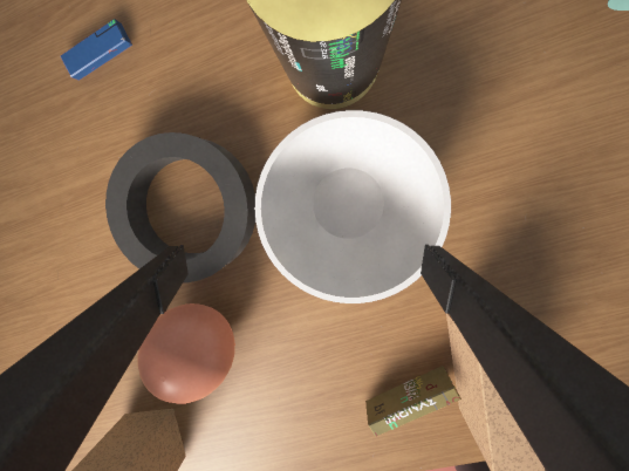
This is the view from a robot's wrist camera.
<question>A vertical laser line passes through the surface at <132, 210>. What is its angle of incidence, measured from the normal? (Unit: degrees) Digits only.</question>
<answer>89</answer>
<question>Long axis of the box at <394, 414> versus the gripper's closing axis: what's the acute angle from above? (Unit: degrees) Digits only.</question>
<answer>31</answer>
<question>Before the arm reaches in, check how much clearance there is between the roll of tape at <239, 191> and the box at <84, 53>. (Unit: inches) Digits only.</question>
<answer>3.0</answer>
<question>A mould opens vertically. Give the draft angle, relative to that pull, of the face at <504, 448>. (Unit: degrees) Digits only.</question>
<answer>90</answer>
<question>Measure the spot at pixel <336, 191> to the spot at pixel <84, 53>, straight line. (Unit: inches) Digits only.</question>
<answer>8.6</answer>
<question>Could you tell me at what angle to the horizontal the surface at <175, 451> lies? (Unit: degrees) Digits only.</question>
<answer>90</answer>
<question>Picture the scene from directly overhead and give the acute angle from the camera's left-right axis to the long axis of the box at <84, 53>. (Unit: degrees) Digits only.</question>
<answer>26</answer>
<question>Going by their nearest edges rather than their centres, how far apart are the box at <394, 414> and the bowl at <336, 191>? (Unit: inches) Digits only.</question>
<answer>3.5</answer>
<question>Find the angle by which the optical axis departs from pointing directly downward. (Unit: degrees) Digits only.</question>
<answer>11</answer>
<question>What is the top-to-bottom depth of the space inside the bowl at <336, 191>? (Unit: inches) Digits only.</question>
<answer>2.0</answer>
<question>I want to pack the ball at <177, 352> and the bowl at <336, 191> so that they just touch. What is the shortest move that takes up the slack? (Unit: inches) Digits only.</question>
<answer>2.7</answer>
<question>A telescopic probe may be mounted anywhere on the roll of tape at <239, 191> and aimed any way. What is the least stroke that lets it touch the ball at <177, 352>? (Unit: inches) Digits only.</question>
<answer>0.6</answer>
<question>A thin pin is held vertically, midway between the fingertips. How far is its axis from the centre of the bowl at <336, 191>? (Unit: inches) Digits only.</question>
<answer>1.1</answer>
